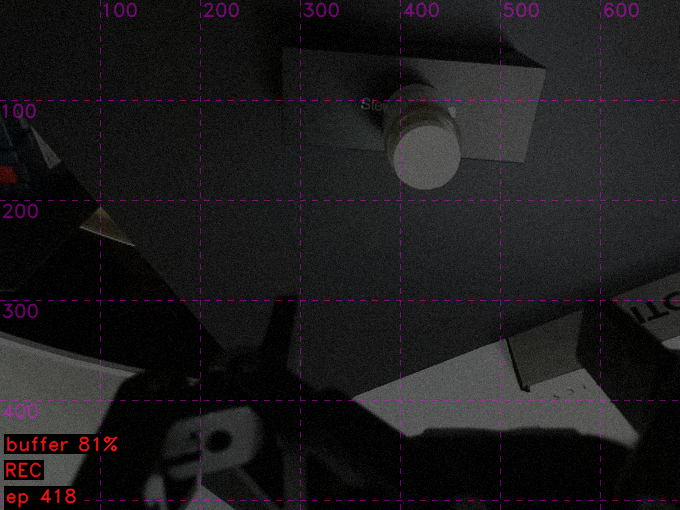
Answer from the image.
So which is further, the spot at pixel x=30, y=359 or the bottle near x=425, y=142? the spot at pixel x=30, y=359
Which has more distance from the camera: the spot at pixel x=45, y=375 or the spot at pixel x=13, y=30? the spot at pixel x=45, y=375
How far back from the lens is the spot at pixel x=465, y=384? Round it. 69 cm
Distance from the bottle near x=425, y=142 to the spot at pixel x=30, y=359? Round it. 103 cm
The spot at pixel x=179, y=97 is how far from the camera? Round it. 52 cm
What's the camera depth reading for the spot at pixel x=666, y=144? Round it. 51 cm
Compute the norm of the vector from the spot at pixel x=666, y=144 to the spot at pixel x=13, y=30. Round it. 64 cm
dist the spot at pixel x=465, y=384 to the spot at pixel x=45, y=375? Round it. 84 cm
